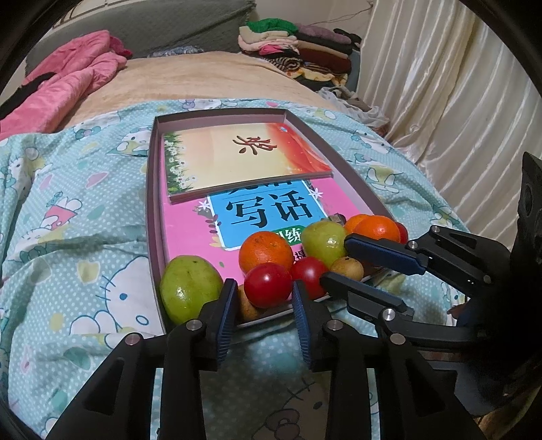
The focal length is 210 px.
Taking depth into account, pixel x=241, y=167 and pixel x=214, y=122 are 4.8 inches apart.
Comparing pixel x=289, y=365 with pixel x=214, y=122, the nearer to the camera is pixel x=289, y=365.
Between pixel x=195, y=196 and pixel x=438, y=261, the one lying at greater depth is pixel x=195, y=196.
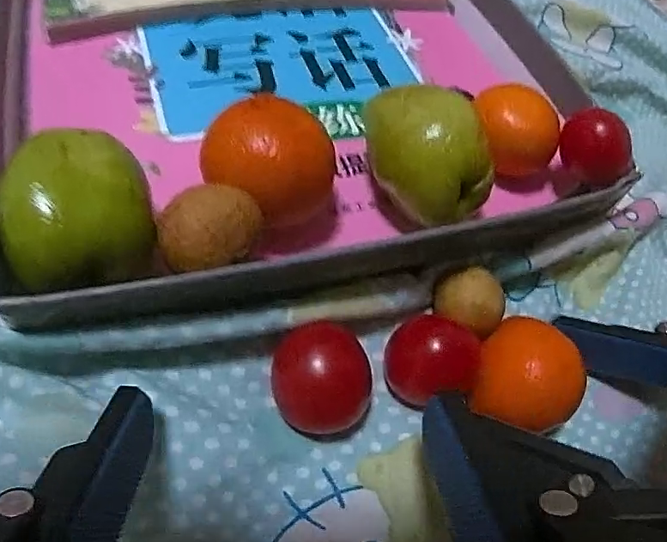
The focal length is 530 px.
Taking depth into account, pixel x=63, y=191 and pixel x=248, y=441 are 3.1 inches apart.
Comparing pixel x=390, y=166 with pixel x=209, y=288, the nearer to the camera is pixel x=209, y=288.
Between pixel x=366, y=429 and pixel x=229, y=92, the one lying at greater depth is pixel x=229, y=92.
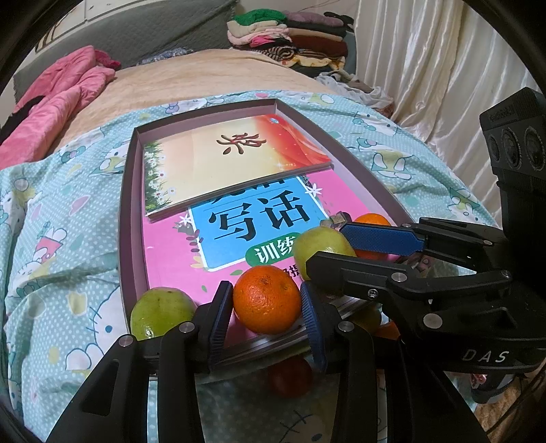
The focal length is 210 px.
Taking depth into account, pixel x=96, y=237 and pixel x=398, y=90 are 67.8 inches apart.
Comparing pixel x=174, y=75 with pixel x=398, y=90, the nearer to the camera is pixel x=174, y=75.
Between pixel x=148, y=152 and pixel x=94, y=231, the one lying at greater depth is pixel x=148, y=152.
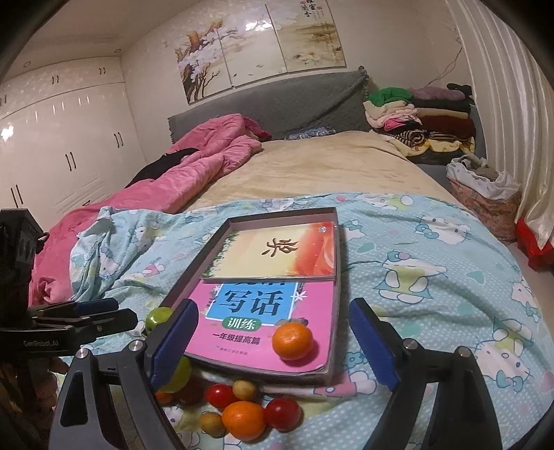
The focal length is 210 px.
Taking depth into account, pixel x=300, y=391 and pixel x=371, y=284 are 6.0 inches apart.
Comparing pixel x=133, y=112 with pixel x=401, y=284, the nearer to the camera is pixel x=401, y=284.
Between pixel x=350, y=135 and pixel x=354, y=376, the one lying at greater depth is pixel x=350, y=135.
